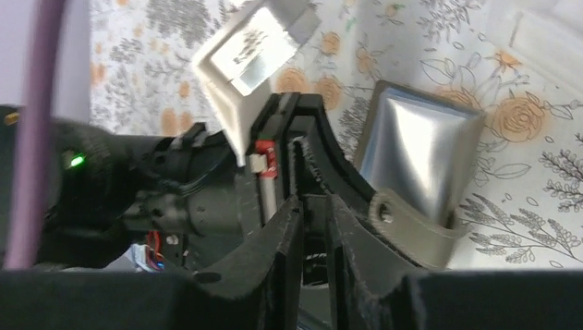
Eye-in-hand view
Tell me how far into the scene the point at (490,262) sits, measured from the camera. 242 mm
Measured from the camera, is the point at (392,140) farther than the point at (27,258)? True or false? true
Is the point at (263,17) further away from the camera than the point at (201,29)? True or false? false
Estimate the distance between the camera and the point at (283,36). 159 mm
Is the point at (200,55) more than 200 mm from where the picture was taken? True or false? false
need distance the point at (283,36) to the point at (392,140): 139 mm
